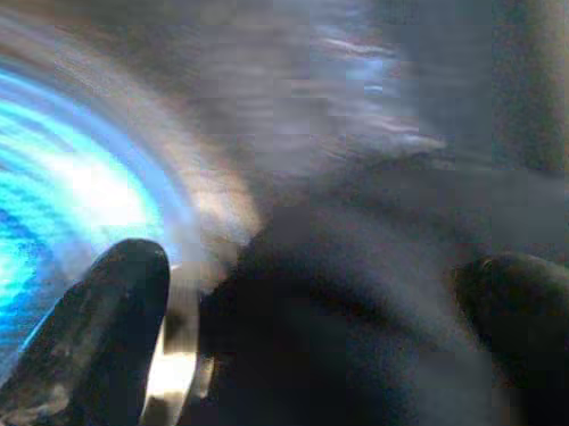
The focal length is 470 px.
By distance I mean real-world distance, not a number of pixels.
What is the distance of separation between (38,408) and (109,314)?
1.6 centimetres

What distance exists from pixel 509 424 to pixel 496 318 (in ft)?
0.06

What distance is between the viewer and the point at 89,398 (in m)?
0.06

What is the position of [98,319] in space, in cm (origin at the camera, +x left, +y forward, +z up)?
(2.6, 6.3, -1.5)

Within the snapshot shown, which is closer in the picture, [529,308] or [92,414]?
[92,414]

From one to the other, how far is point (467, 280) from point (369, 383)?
0.03 meters

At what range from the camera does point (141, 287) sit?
0.254 ft

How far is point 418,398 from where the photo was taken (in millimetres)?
77

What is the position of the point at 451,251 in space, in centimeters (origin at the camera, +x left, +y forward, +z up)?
(-3.8, 10.6, -0.9)

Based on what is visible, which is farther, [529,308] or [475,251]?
[475,251]

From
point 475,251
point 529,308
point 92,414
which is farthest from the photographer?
point 475,251

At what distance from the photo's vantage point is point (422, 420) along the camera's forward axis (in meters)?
0.07

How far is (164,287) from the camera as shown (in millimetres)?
91

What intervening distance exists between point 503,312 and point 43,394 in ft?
0.25

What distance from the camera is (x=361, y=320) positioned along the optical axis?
8.9cm

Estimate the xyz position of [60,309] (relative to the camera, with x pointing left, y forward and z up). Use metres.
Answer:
(0.032, 0.065, -0.014)

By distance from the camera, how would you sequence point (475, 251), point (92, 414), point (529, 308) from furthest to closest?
point (475, 251) > point (529, 308) > point (92, 414)

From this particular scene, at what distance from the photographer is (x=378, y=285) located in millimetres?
94

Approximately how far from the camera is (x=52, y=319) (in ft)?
0.20

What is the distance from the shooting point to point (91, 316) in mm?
63
